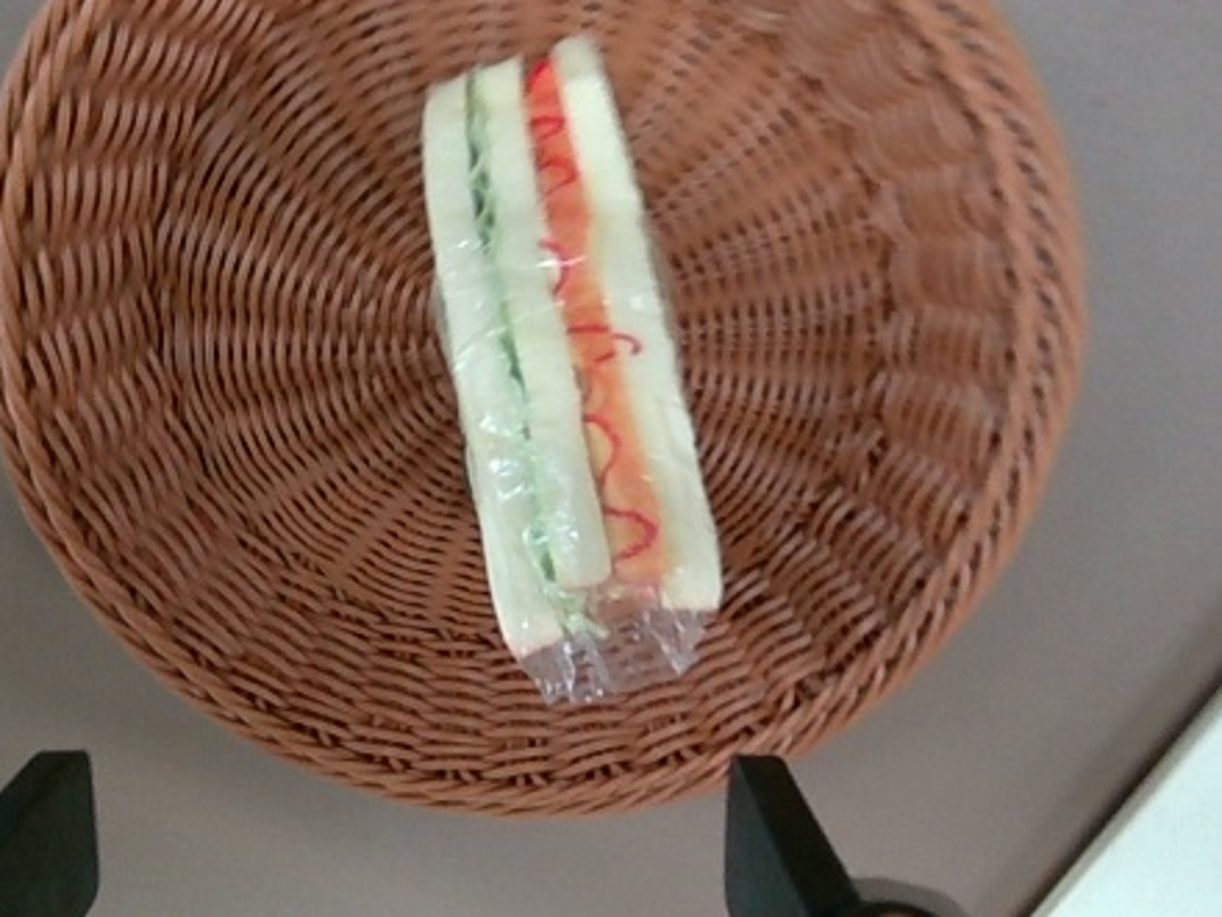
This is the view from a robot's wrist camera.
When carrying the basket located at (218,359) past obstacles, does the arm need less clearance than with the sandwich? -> no
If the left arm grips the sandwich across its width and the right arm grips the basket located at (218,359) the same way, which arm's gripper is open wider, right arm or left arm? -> right arm
